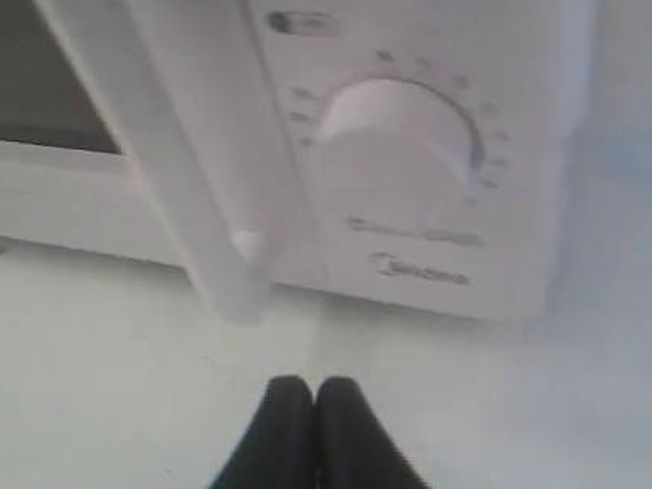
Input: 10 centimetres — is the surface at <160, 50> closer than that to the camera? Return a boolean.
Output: False
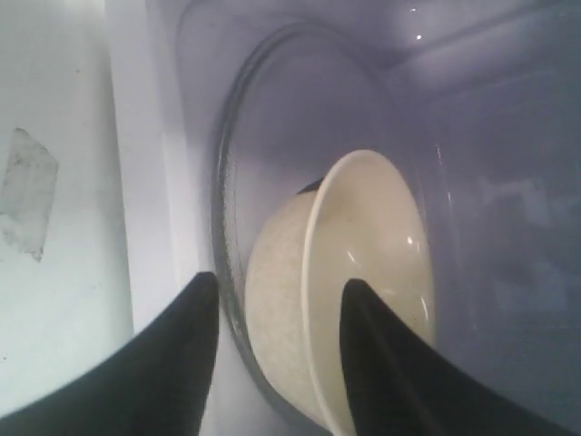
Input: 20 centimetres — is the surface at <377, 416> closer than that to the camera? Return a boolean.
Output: True
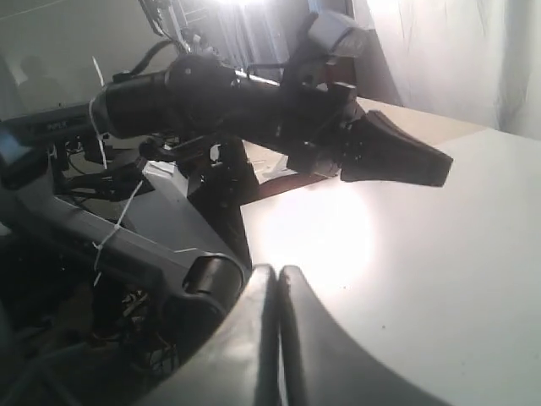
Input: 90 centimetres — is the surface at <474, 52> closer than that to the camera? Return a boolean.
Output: False
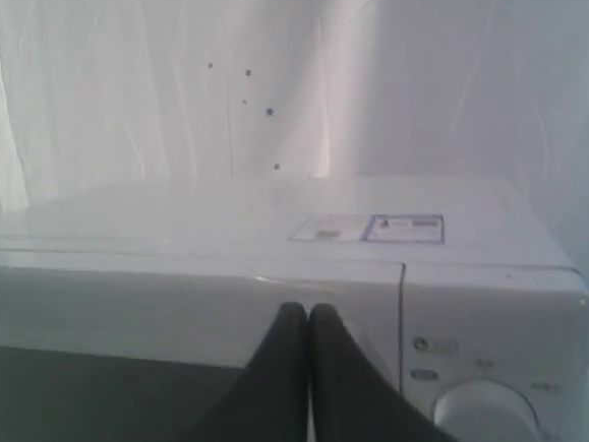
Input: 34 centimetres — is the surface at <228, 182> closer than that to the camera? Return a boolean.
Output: False
